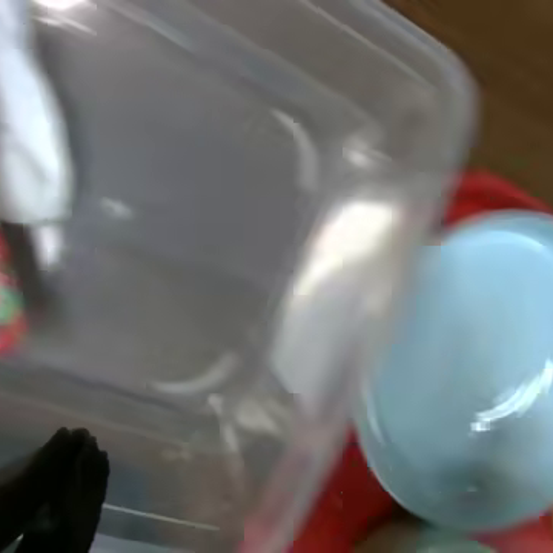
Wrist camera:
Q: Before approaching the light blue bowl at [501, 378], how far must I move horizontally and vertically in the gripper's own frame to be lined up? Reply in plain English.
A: Aligning the claw with the light blue bowl at [501, 378] in the gripper frame takes 9.7 cm to the right and 11.6 cm down.
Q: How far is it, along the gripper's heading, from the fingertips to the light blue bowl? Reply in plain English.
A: The along-axis distance from the fingertips to the light blue bowl works out to 17.5 cm.
